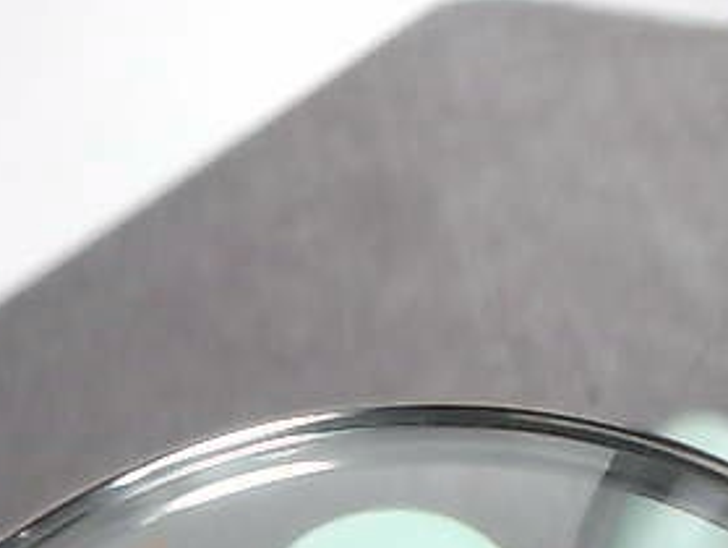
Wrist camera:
### Let me know the depth of the point at column 468, row 283.
A: 0.325m B: 0.560m
B

### Let me know the depth of the point at column 572, row 296.
A: 0.542m B: 0.812m C: 1.218m D: 1.826m
A

### Let me know the depth of the point at column 259, row 397.
A: 0.895m B: 0.504m C: 1.591m D: 0.283m
B

### Let me know the depth of the point at column 525, row 541.
A: 0.667m B: 0.183m C: 0.349m
B

### Let me know the depth of the point at column 35, row 337.
A: 0.556m B: 0.287m C: 0.148m
A

